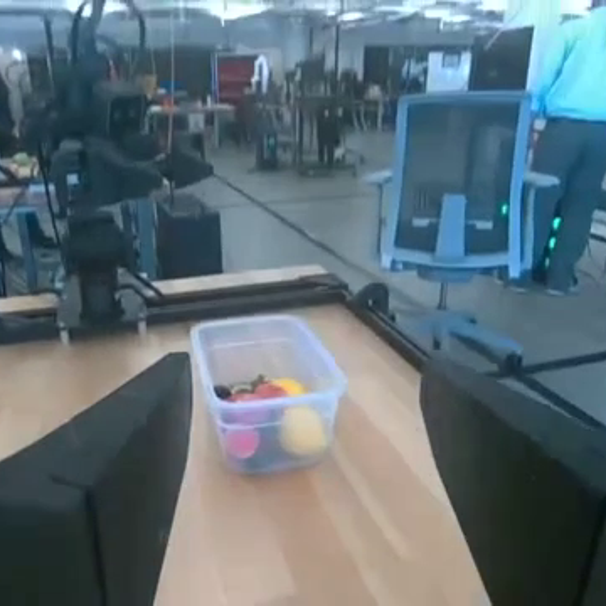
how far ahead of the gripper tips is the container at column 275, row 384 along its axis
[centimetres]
39.2
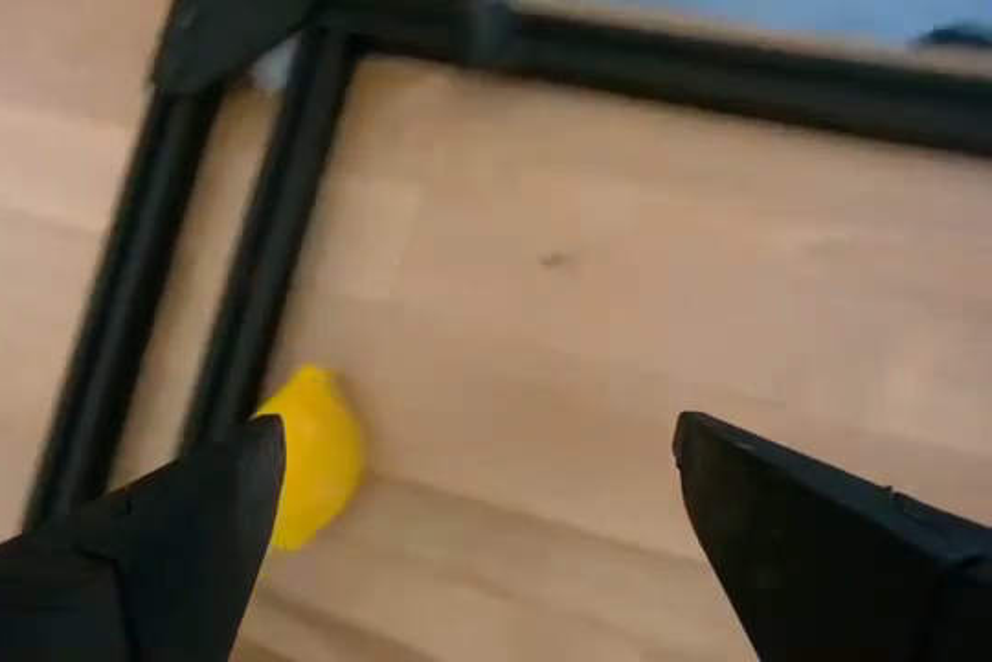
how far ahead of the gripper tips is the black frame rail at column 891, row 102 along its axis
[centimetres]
11.2
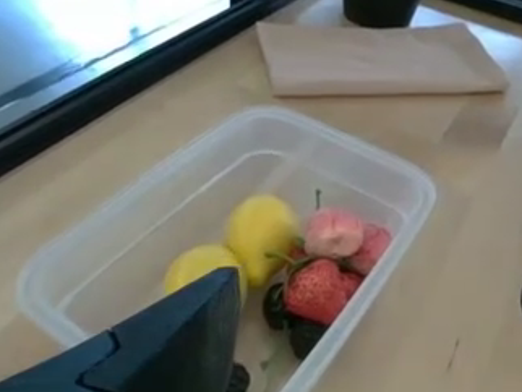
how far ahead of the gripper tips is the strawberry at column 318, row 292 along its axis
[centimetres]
13.6
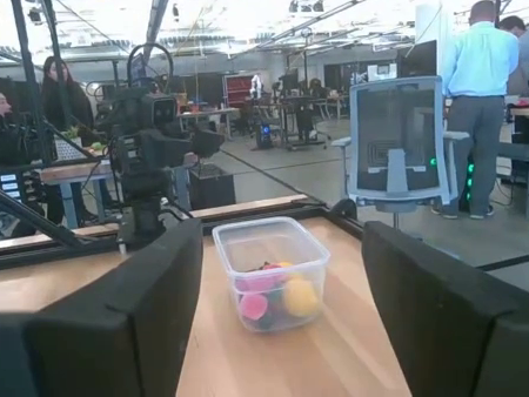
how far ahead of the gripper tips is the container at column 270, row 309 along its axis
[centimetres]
25.7
